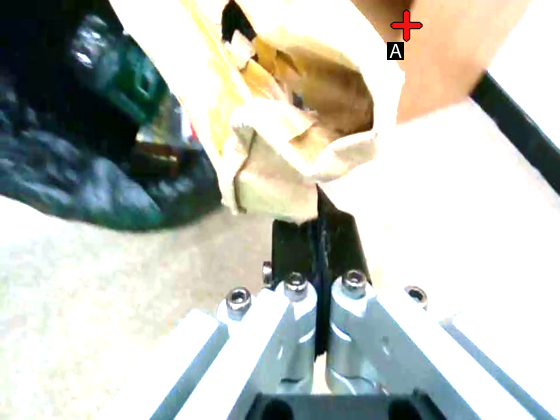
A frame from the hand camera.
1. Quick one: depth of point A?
43.1 centimeters
